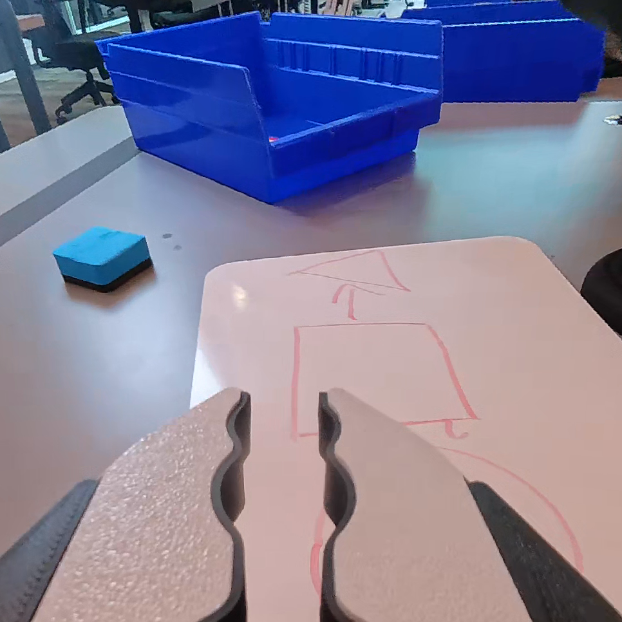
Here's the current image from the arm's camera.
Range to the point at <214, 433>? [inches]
4.1 in
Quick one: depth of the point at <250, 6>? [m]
4.301 m
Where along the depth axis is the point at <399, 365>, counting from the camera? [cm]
28.0 cm
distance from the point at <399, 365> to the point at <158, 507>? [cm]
21.1 cm
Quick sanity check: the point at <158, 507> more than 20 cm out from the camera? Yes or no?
No
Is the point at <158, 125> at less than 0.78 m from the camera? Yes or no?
Yes
